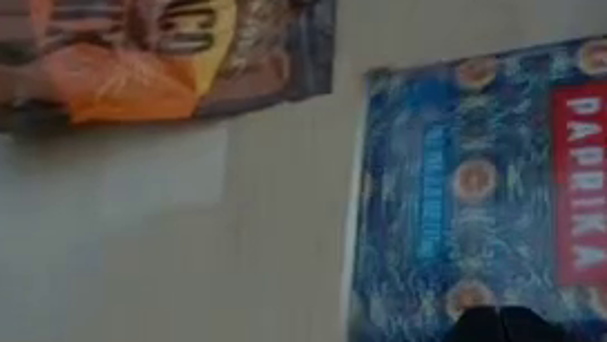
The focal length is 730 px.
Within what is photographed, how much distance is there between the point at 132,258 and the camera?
21.3 centimetres

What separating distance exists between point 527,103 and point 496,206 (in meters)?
0.02

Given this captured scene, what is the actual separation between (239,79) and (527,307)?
5.33 inches

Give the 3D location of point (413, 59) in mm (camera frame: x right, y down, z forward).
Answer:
(31, -31, 201)

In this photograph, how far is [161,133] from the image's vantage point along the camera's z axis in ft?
0.76

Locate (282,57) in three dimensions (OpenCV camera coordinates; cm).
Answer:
(-0.5, -3.3, 22.0)

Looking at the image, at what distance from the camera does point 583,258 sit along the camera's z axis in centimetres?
10.7

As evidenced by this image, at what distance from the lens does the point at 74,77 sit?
23.4 centimetres

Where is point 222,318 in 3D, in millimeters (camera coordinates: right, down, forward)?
(-20, 38, 191)

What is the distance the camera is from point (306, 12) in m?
0.23

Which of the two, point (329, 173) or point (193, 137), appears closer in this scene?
point (329, 173)

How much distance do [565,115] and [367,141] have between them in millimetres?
37

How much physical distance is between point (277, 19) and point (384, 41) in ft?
0.12

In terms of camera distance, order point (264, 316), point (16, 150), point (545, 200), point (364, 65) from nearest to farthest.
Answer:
1. point (545, 200)
2. point (264, 316)
3. point (364, 65)
4. point (16, 150)

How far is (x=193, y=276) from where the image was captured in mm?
201

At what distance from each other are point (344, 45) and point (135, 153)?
7.2cm

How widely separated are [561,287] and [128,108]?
15.6cm

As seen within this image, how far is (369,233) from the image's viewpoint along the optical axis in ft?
0.41

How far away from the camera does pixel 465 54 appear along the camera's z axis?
19.4 cm

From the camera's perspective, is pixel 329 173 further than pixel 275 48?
No

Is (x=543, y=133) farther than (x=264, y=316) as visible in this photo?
No

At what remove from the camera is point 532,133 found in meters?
0.12

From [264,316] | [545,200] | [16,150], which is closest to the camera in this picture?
[545,200]
